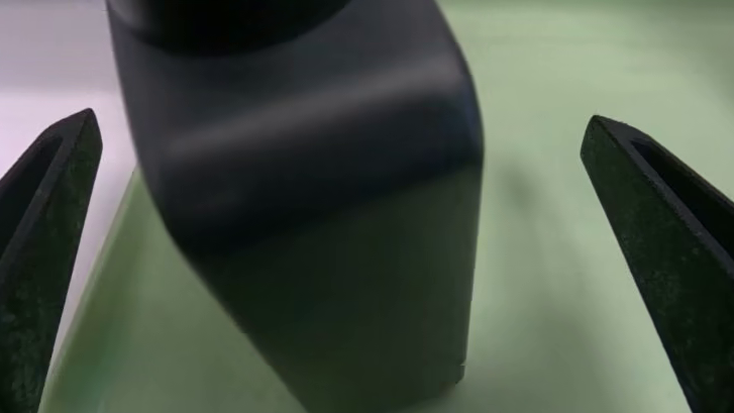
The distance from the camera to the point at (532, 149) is 178 mm.
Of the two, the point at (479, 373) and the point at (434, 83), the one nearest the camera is the point at (434, 83).
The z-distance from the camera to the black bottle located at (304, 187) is 62 mm.
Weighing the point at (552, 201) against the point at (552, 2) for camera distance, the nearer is the point at (552, 201).
